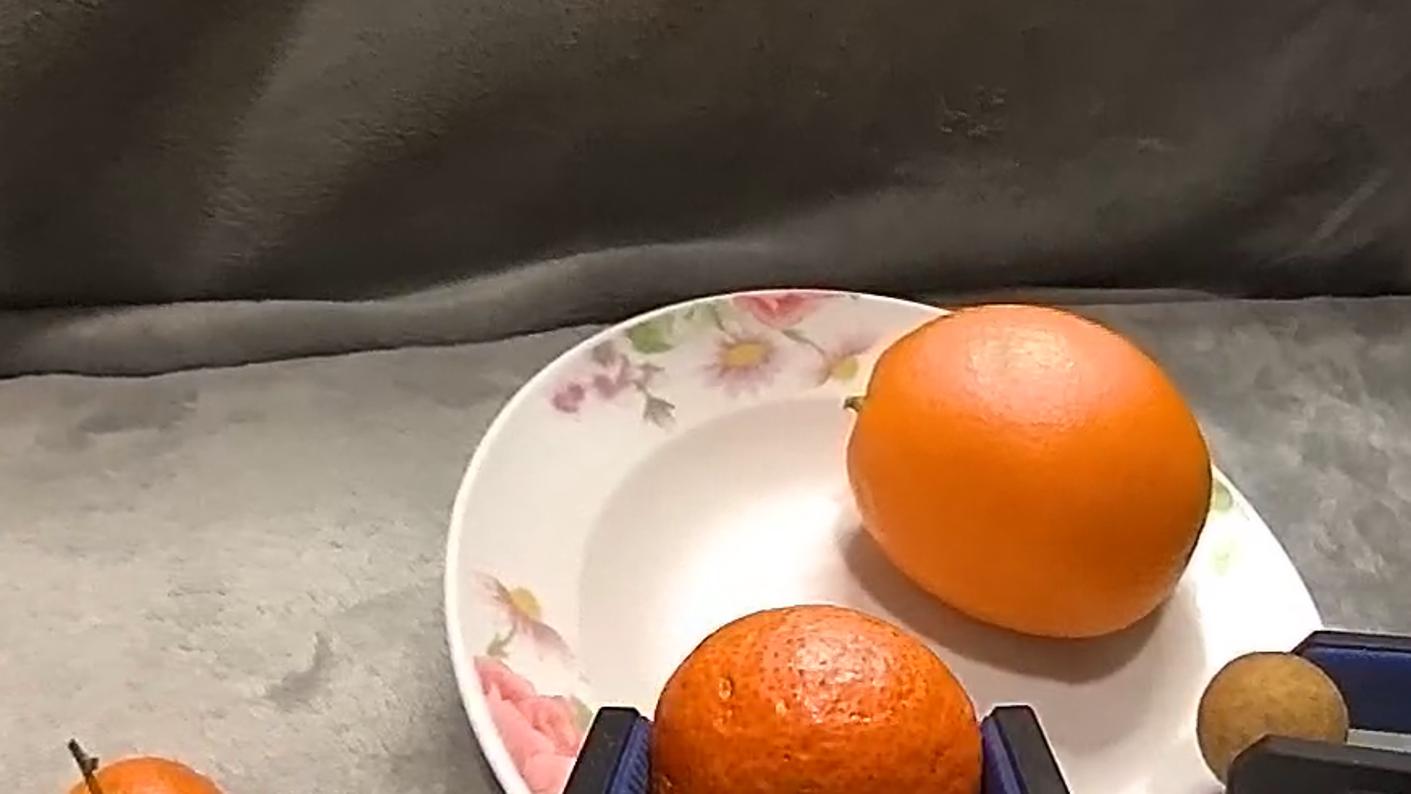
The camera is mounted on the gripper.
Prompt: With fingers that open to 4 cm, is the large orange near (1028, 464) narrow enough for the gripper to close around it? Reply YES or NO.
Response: NO

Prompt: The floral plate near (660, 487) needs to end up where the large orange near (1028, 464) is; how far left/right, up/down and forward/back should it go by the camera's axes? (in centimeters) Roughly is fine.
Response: right by 7, up by 0 and back by 3

